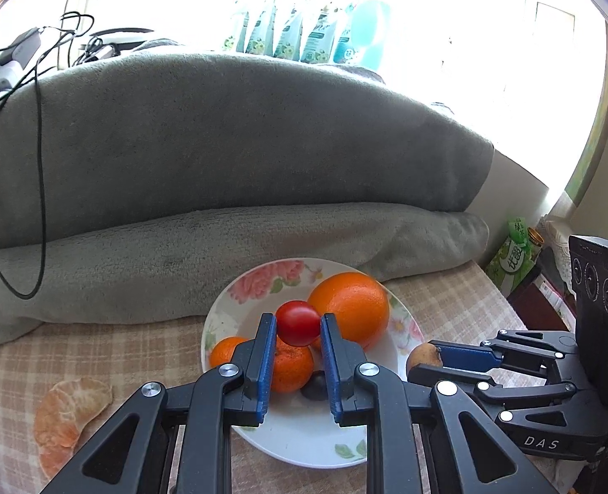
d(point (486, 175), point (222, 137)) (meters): 0.370
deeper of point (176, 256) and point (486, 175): point (486, 175)
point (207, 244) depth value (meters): 0.188
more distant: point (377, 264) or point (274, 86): point (377, 264)
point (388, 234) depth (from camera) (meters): 0.263
